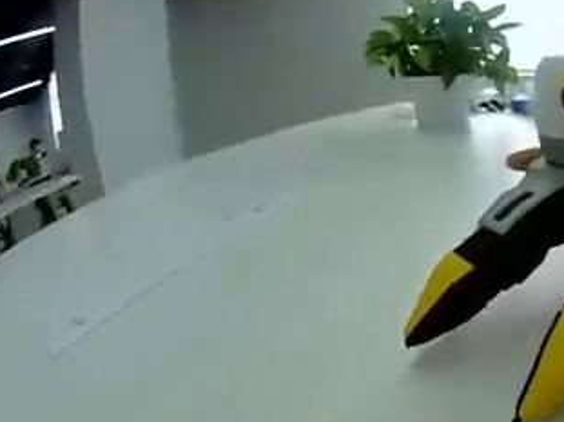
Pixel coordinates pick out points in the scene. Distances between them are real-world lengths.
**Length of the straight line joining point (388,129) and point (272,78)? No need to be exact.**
2.1 m

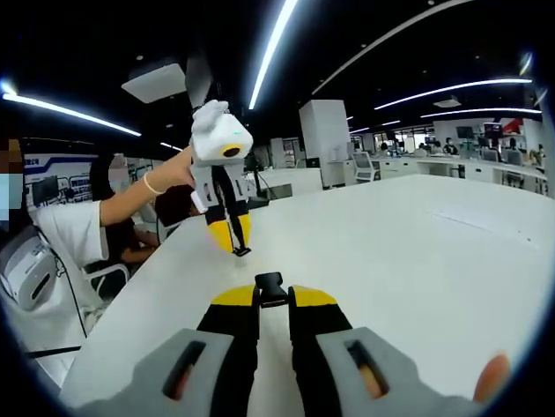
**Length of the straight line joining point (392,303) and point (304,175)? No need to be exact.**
2.2 m

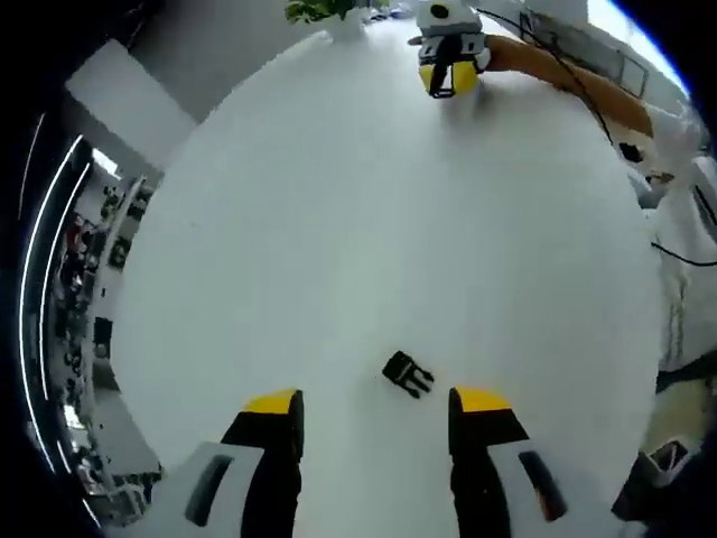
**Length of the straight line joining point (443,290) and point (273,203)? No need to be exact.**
0.2 m

